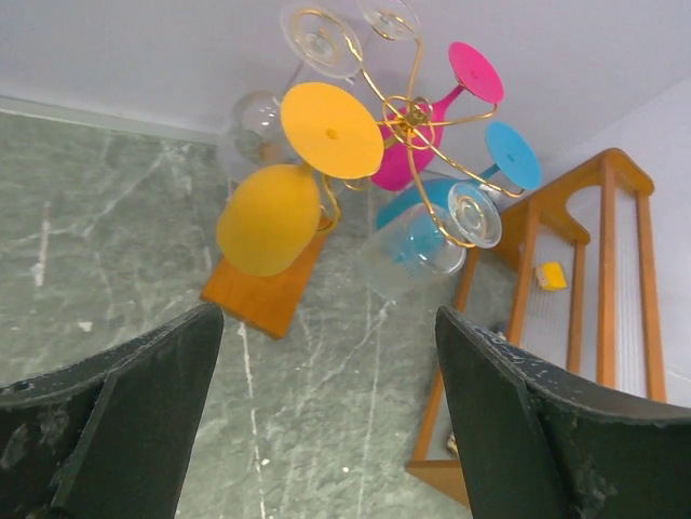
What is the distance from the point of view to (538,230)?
72.3cm

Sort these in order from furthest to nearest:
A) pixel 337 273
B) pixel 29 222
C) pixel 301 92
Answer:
pixel 337 273 → pixel 29 222 → pixel 301 92

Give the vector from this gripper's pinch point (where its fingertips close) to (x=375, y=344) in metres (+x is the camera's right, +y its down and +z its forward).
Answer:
(0.046, 0.107, 0.502)

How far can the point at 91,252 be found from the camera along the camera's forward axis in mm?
496

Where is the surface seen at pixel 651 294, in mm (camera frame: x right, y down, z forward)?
(399, 42, 542)

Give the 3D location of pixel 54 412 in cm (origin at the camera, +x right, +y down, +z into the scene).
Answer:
(-4.4, 2.3, 6.4)

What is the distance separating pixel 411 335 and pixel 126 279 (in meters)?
0.429

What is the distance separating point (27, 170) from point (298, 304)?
0.371 m

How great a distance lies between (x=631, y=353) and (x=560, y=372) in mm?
483

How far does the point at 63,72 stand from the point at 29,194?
157mm

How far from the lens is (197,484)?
0.462m

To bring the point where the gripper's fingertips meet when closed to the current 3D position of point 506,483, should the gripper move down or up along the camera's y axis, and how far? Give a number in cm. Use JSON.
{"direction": "down", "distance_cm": 2.5}

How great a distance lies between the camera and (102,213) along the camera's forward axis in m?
0.519

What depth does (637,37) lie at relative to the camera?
0.609 m

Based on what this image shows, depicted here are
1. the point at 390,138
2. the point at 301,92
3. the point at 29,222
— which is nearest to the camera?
the point at 301,92

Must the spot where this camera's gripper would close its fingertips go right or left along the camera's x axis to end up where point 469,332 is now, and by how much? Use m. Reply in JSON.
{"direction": "right", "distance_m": 0.032}

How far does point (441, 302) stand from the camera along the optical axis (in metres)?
0.759

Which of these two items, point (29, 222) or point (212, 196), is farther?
point (212, 196)

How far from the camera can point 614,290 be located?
498 millimetres

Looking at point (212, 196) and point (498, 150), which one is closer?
point (498, 150)

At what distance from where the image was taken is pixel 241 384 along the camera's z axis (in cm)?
52.8

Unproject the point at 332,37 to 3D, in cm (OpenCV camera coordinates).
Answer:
(-1.0, -17.3, 32.4)

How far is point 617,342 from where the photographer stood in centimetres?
46.6

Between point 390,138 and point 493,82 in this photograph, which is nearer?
point 390,138

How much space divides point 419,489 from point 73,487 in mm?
618

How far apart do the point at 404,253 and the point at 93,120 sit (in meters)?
0.475

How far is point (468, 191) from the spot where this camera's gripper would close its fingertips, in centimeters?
22.0
